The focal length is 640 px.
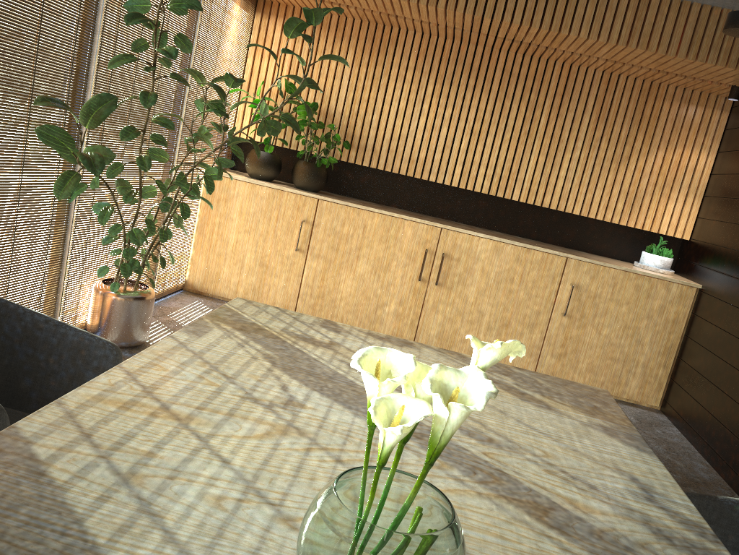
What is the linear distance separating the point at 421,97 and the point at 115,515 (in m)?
5.90

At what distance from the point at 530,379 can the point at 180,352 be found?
5.05ft

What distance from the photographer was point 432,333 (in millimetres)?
6343

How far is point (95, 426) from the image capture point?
1597mm

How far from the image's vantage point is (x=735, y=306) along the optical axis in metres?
5.26

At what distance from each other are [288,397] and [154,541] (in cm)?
86

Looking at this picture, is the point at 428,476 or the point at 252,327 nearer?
the point at 428,476

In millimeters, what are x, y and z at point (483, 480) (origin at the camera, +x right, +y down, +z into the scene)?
(318, 565, 1780)

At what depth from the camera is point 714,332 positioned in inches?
216

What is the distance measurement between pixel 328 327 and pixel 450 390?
193cm

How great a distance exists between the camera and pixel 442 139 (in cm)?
663

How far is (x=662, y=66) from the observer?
222 inches

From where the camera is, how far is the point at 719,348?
5.34m

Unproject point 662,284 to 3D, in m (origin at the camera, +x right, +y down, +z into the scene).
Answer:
(2.75, 0.06, 6.00)

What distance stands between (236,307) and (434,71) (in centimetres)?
442

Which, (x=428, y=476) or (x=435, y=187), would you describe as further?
(x=435, y=187)

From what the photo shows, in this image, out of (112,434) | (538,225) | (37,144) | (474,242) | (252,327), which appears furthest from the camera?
(538,225)

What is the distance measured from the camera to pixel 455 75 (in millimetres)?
6523

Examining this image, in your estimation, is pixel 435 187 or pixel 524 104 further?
pixel 435 187

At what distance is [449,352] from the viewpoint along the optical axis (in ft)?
9.87

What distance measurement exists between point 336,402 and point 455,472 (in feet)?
1.59

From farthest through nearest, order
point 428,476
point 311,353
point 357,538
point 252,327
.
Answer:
point 252,327 > point 311,353 > point 428,476 > point 357,538

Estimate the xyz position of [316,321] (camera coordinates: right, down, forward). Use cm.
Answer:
(-25, 21, 301)
